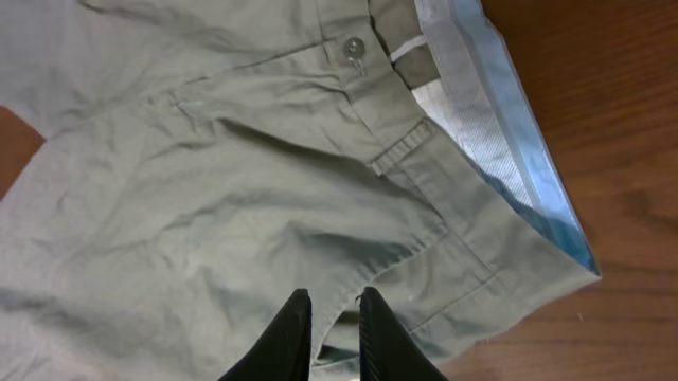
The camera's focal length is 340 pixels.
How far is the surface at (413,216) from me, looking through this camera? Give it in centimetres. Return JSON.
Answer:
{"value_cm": 23.1}
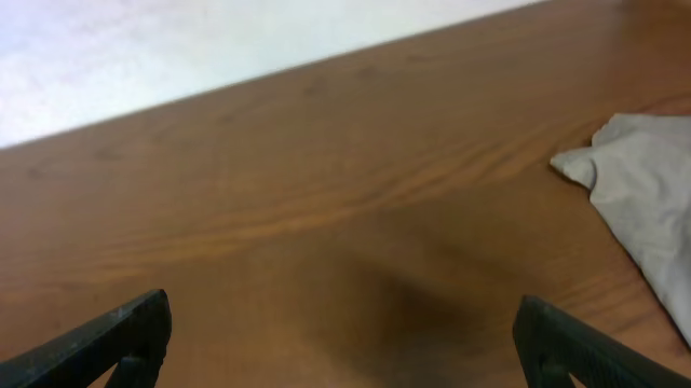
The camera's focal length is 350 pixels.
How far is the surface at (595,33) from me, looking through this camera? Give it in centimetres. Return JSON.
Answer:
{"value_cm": 47.7}
